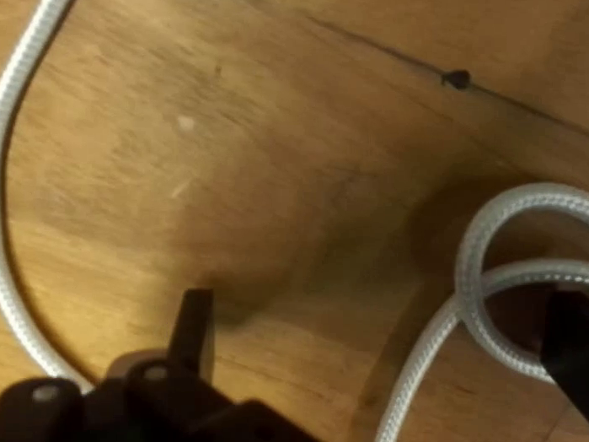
(1) What is the true 3D distance from the point at (5, 345) to the point at (497, 353)? Use a full sentence.
Solution: The actual distance between the point at (5, 345) and the point at (497, 353) is close to 13.8 cm.
(2) How much is the distance from the point at (93, 123) to the point at (23, 67)? Use a full sentence.
Solution: The straight-line distance between the point at (93, 123) and the point at (23, 67) is 2.1 cm.
(3) How far apart, point to point, are the point at (8, 342) and the point at (243, 32)? Use a full sentence.
Solution: The point at (8, 342) and the point at (243, 32) sit about 11.1 cm from each other.
